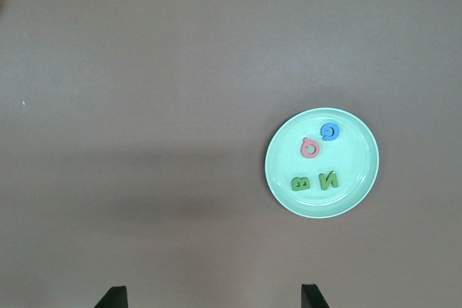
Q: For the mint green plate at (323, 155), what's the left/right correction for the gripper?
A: Should be 17.4 centimeters to the right.
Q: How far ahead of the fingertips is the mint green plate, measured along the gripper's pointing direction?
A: It's 38.4 centimeters.
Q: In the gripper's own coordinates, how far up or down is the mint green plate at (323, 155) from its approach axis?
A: You'd move 6.3 centimeters up.
